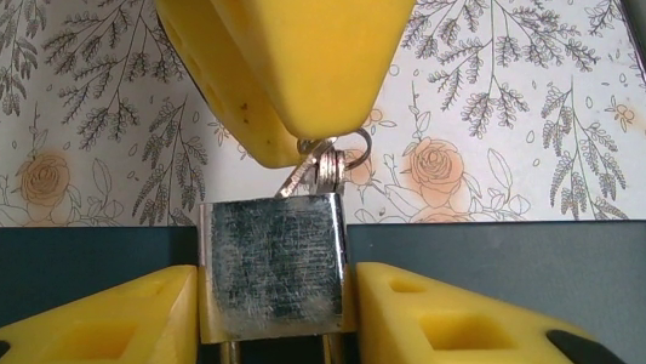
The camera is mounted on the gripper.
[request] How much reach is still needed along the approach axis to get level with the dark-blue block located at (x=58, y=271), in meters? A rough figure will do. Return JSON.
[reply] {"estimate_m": 0.01}
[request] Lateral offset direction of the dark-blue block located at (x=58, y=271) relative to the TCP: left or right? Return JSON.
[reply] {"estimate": "left"}
